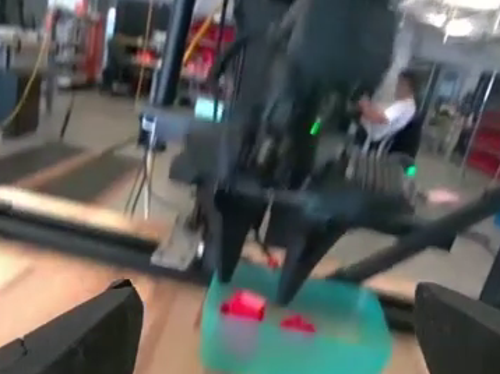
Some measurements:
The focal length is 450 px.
The translucent green bin at (327,363) lies roughly 34.6 cm from the fingertips.
